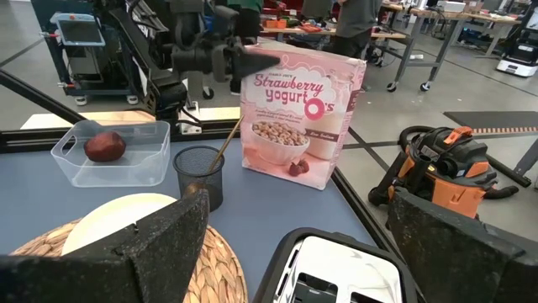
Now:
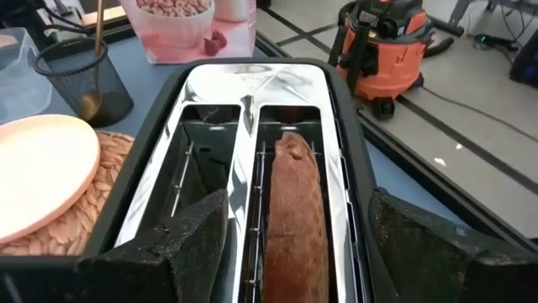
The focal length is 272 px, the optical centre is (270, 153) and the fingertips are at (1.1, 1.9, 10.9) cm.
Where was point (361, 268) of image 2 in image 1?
out of view
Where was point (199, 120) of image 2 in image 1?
[304, 282]
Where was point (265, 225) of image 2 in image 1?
out of view
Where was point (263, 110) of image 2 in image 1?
[352, 294]
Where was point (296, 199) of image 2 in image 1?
out of view
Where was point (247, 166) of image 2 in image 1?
out of view
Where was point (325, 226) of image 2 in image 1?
out of view
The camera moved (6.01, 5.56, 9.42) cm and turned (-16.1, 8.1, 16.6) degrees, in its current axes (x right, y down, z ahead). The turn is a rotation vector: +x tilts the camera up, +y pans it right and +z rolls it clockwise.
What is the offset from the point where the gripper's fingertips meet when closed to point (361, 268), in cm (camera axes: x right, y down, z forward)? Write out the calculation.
Same point in image 1: out of view, so can't triangulate
Depth by eye ~ 9.8 cm
Right of the camera = (x - centre x) * depth / focal length = (361 - 270) * 9.8 / 272 = 3.3 cm
Down from the camera = (y - centre y) * depth / focal length = (268 - 153) * 9.8 / 272 = 4.1 cm
From the fingertips = (right, down, depth) - fingertips = (3.3, 4.1, 9.8) - (1.1, 1.9, 10.9) = (2.2, 2.2, -1.1) cm
Between the fingers? no
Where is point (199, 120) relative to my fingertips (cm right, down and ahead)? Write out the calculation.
Same point in image 1: (304, 282)
Lens distortion: small
With the camera's turn undone = (304, 282) rotated by (16.1, -8.1, -16.6) degrees = (286, 189)
Parallax in x = 286 - 199 = 87 px
Pixels from centre = 286 - 270 = 16 px
Depth = (focal length * move right - pixels from centre * move ahead) / parallax = (272 * 6.01 - 16 * 9.42) / 87 = (1634.72 - 150.72) / 87 = 1484 / 87 = 17.1 cm
Right of the camera = (x - centre x) * depth / focal length = (199 - 270) * 17.1 / 272 = -4.5 cm
Down from the camera = (y - centre y) * depth / focal length = (120 - 153) * 17.1 / 272 = -2.1 cm
From the fingertips = (right, down, depth) - fingertips = (-4.5, -2.1, 17.1) - (1.1, 1.9, 10.9) = (-5.6, -4.0, 6.2) cm
Between the fingers? no
